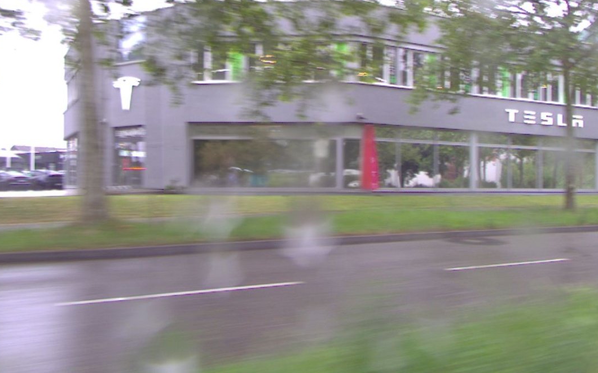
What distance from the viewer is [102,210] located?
1109cm

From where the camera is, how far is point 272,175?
2518cm

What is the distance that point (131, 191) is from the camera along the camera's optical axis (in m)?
21.9

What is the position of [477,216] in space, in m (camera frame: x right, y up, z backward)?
(4.65, -0.75, -14.83)

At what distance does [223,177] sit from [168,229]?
14795mm

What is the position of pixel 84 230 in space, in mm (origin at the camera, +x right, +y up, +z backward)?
(-4087, -808, -10400)

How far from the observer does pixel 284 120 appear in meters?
25.1

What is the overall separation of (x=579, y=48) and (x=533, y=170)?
38.3 ft

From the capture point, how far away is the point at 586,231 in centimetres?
1461

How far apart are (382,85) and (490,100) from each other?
702cm

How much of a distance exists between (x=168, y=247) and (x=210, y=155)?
92.8ft

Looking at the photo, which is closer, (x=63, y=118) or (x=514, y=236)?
(x=514, y=236)

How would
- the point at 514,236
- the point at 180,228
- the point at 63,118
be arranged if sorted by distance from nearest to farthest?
1. the point at 180,228
2. the point at 514,236
3. the point at 63,118

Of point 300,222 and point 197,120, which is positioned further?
point 197,120

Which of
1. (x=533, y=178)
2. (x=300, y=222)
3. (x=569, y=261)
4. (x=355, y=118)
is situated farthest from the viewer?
(x=533, y=178)

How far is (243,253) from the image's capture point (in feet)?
33.5

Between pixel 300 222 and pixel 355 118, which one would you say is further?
pixel 355 118

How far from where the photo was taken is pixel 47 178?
39.9m

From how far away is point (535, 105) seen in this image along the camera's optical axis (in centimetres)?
3085

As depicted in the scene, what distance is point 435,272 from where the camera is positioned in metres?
8.44

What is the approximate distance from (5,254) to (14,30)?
7.29 meters

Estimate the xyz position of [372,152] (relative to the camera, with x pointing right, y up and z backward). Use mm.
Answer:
(3112, 1380, -24005)

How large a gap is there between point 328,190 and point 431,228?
11.9 meters
